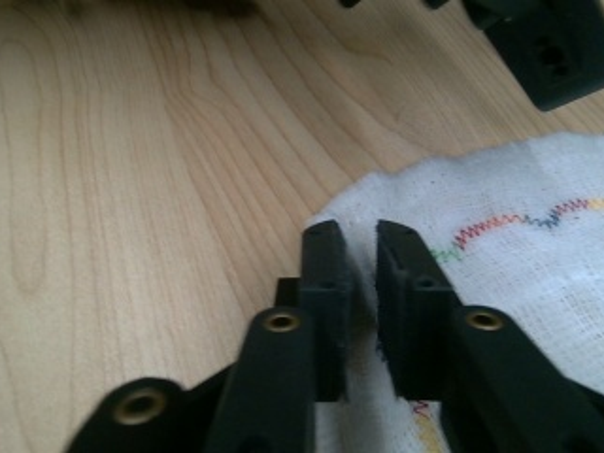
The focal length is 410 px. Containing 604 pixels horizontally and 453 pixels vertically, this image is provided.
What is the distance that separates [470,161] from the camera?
0.132m

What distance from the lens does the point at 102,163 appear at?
13.1 centimetres

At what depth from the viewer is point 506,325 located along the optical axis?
0.207 feet

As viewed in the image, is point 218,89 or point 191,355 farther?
point 218,89

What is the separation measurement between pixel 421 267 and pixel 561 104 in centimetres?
7.4

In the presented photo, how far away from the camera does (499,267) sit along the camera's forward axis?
0.093 m

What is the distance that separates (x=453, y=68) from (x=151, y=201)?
4.80 inches

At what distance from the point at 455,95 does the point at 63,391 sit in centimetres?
15.3

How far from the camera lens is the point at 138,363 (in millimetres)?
102

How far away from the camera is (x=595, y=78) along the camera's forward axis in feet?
0.335

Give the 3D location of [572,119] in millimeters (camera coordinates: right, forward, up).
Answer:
(101, 146, 40)

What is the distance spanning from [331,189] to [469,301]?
55 mm

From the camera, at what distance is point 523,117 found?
0.146 m

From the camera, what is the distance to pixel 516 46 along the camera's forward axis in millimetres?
102

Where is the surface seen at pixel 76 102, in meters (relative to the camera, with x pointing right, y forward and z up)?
(-0.077, 0.143, 0.042)

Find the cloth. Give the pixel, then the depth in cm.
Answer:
(584, 284), 9.0 cm

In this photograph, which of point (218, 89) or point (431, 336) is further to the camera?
point (218, 89)

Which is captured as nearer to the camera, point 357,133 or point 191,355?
point 191,355
